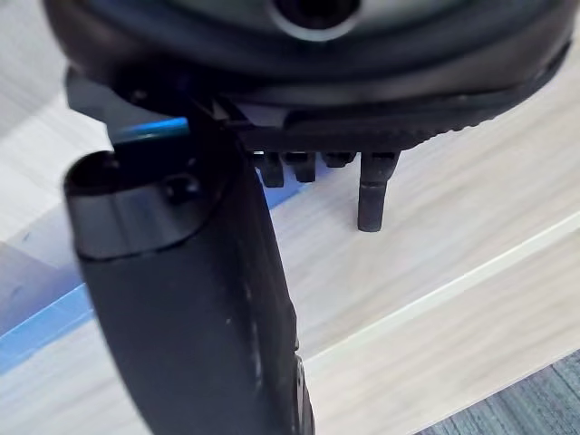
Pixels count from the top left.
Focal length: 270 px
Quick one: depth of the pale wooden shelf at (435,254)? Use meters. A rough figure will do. 0.17 m
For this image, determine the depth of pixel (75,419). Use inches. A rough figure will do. 8 in
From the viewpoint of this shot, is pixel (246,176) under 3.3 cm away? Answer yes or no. no
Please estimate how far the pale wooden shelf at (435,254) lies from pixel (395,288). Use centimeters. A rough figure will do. 3 cm
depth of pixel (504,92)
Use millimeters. 62 mm
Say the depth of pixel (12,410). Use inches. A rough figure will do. 10 in
